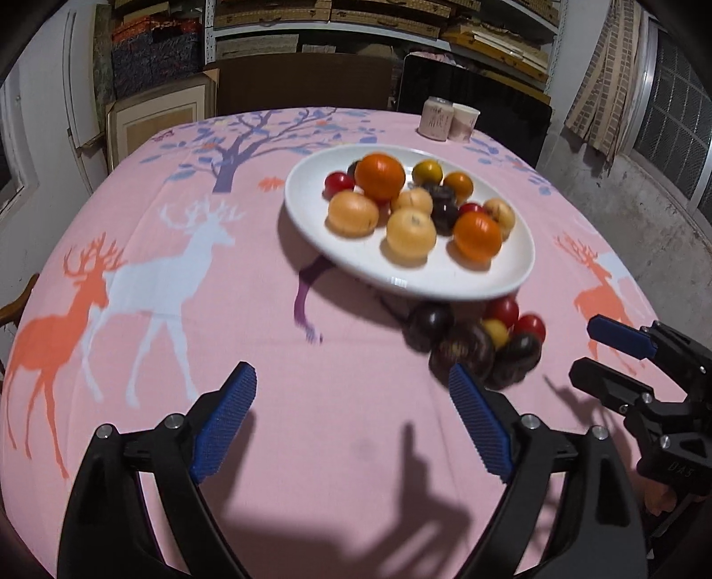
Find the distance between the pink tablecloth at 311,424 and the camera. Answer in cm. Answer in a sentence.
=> The z-distance from the camera to the pink tablecloth at 311,424 is 14 cm.
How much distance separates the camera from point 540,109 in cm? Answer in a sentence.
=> The camera's distance to point 540,109 comes out to 105 cm.
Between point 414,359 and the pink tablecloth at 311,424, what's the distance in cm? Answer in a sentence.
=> In the real scene, point 414,359 and the pink tablecloth at 311,424 are separated by 8 cm, point to point.
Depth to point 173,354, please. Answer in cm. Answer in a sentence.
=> The distance between the lens and point 173,354 is 15 cm.
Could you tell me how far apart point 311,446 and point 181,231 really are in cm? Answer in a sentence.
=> The straight-line distance between point 311,446 and point 181,231 is 23 cm.
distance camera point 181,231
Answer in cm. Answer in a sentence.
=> Point 181,231 appears at a camera distance of 23 cm.
